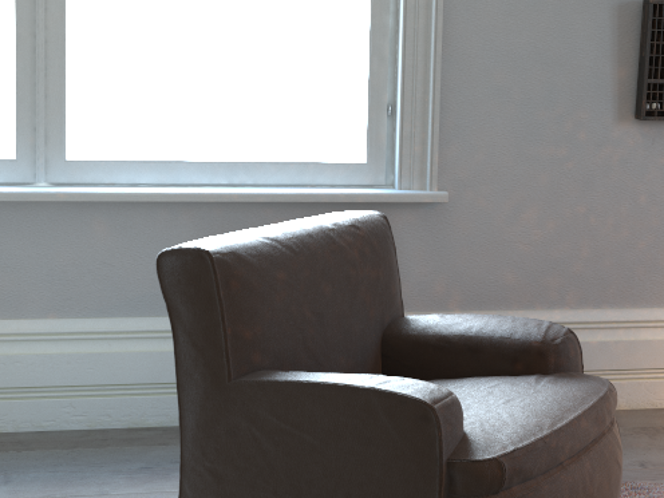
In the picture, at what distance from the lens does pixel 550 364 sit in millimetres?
2983

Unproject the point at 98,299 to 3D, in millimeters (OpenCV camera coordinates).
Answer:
(-747, 158, 3903)

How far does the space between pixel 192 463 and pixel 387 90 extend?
5.32 ft

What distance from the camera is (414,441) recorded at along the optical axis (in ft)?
8.07

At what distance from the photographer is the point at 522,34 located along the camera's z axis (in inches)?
155

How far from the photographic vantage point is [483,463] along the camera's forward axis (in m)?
2.43

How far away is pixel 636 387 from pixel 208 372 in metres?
1.99

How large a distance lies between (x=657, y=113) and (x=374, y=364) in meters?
1.55

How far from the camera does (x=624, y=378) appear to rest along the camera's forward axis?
4170 mm

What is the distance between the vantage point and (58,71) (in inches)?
149

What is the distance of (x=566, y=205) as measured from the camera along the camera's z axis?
4.07 m

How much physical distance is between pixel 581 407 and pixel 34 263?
1.92 m

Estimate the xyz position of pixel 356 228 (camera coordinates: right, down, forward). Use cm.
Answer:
(7, -6, 318)

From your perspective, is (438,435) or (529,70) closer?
(438,435)

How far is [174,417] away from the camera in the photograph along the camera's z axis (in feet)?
13.0

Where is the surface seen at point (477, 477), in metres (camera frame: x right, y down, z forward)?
(0.30, 0.46, 2.43)

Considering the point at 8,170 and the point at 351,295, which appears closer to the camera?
the point at 351,295

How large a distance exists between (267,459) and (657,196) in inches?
80.2

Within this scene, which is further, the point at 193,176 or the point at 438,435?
the point at 193,176

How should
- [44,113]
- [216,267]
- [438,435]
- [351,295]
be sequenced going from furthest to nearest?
[44,113]
[351,295]
[216,267]
[438,435]

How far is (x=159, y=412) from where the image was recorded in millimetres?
3953

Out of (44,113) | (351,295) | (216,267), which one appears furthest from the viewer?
(44,113)

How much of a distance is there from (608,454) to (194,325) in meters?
1.01
